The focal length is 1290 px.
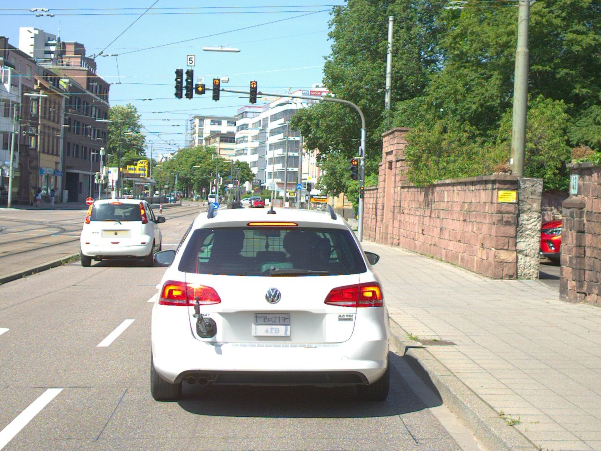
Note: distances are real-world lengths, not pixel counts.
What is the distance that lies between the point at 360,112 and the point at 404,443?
166ft

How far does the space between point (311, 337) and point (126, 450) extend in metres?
1.39

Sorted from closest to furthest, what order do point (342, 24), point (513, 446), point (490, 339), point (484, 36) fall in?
point (513, 446), point (490, 339), point (484, 36), point (342, 24)

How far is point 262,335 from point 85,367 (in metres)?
3.60

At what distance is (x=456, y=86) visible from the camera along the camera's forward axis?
48.4m

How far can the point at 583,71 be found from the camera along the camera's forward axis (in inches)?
1760

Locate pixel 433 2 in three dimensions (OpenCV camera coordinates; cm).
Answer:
(603, -1004, 5830)

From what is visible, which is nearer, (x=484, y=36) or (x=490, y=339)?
(x=490, y=339)

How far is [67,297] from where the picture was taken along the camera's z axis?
64.1 feet

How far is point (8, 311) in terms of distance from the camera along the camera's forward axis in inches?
687

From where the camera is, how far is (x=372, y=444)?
26.7 ft

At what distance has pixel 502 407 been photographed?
29.0 ft

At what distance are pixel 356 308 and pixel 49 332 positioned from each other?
6.89 meters

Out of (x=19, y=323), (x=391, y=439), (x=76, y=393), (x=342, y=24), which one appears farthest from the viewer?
(x=342, y=24)

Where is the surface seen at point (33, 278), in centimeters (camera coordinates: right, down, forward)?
(-506, 100, 2426)

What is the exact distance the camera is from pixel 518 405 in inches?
354

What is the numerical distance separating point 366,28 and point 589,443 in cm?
5717

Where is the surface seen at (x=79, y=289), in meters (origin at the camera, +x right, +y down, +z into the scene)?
(-3.69, 1.07, 21.47)

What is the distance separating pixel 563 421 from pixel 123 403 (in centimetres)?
330

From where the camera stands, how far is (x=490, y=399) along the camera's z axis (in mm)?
9228

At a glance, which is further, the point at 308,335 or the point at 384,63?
the point at 384,63

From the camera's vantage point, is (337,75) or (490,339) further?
(337,75)

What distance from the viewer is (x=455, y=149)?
3447 cm
